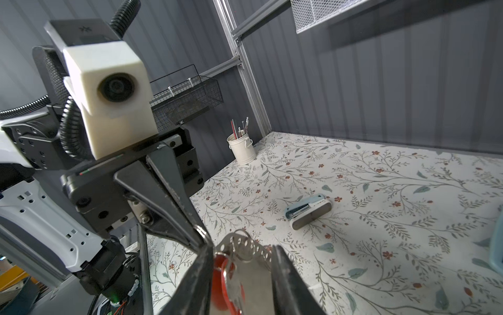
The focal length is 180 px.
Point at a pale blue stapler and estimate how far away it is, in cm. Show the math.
Position in the image: (306, 210)
Edges: (289, 220), (326, 199)
Size in pixels = sqrt((326 - 289)^2 + (220 - 199)^2) = 43 px
Physical size: about 9.8 cm
Depth = focal length * physical size / size in pixels = 180 * 9.8 / 43 = 41.0 cm
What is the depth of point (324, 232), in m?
0.376
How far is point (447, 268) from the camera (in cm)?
25.8
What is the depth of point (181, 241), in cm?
12.6
